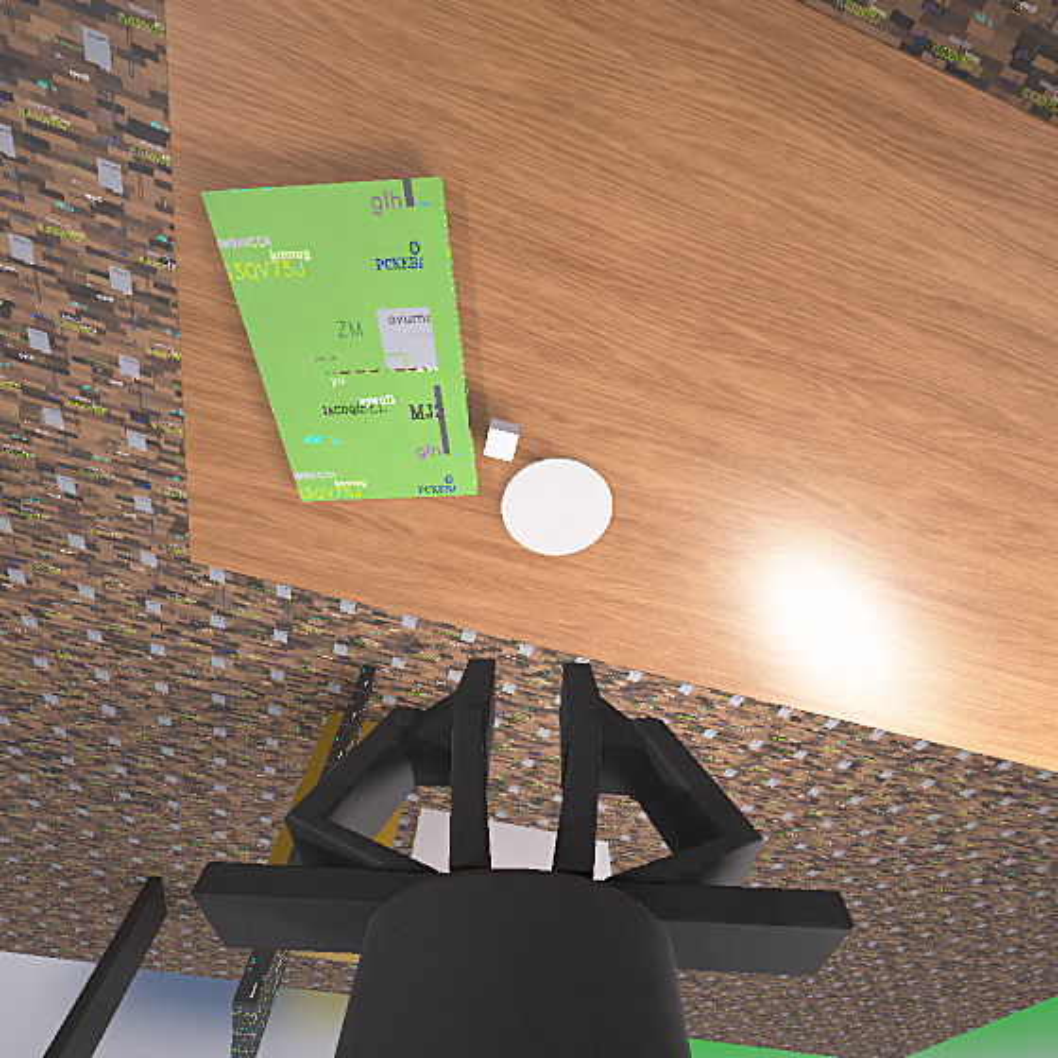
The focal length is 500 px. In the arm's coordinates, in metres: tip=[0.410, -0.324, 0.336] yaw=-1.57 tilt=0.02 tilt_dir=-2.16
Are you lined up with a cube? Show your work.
Cube: pixel (501, 439)
Where the gripper would land: (534, 388)
Gap right in the picture ≈ -0.025 m
Gap up in the picture ≈ -0.034 m
Picture right, in the arm's axes = (cos(yaw), sin(yaw)) = (cos(-1.57), sin(-1.57)) = (0.001, -1.000)
Picture up, in the arm's axes = (-sin(yaw), cos(yaw)) = (1.000, 0.001)
Move = gap right · picture right + gap up · picture up = -0.025 · (0.001, -1.000) + (-0.034) · (1.000, 0.001) = (-0.034, 0.025) m
Goal = tip + move = (0.410, -0.324) + (-0.034, 0.025) = (0.376, -0.299) m
Length of the move = √((-0.034)² + 0.025²) = 0.042 m
Lined up (within 0.02 m)? 0.042 ≥ 0.02, so no
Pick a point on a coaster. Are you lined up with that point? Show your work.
Coaster: pixel (556, 505)
Where the gripper would land: (534, 388)
Gap right in the picture ≈ 0.023 m
Gap up in the picture ≈ -0.103 m
Picture right, in the arm's axes = (cos(yaw), sin(yaw)) = (cos(-1.57), sin(-1.57)) = (0.001, -1.000)
Picture up, in the arm's axes = (-sin(yaw), cos(yaw)) = (1.000, 0.001)
Move = gap right · picture right + gap up · picture up = 0.023 · (0.001, -1.000) + (-0.103) · (1.000, 0.001) = (-0.103, -0.023) m
Goal = tip + move = (0.410, -0.324) + (-0.103, -0.023) = (0.307, -0.347) m
Length of the move = √((-0.103)² + (-0.023)²) = 0.106 m
Lined up (within 0.02 m)? 0.106 ≥ 0.02, so no
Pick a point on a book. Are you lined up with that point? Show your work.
Book: pixel (354, 333)
Where the gripper would land: (534, 388)
Gap right in the picture ≈ -0.133 m
Gap up in the picture ≈ 0.040 m
Picture right, in the arm's axes = (cos(yaw), sin(yaw)) = (cos(-1.57), sin(-1.57)) = (0.001, -1.000)
Picture up, in the arm's axes = (-sin(yaw), cos(yaw)) = (1.000, 0.001)
Move = gap right · picture right + gap up · picture up = -0.133 · (0.001, -1.000) + 0.040 · (1.000, 0.001) = (0.040, 0.133) m
Goal = tip + move = (0.410, -0.324) + (0.040, 0.133) = (0.450, -0.191) m
Length of the move = √(0.040² + 0.133²) = 0.139 m
Lined up (within 0.02 m)? 0.139 ≥ 0.02, so no
